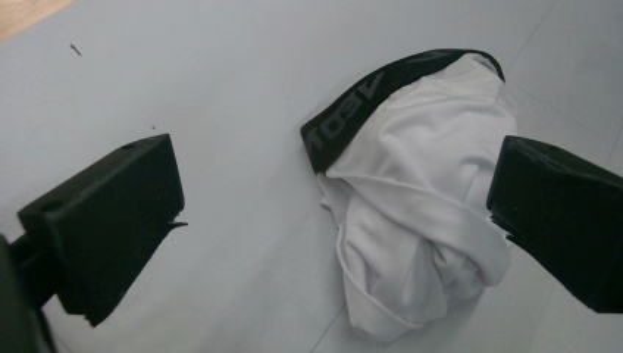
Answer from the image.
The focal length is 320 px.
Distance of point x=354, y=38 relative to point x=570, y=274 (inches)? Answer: roughly 9.1in
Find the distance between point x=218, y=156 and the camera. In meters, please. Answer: roughly 0.206m
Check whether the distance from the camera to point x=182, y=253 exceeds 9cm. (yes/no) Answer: yes
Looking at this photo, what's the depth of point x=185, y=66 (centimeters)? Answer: roughly 23.2cm
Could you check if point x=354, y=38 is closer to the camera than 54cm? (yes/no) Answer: yes
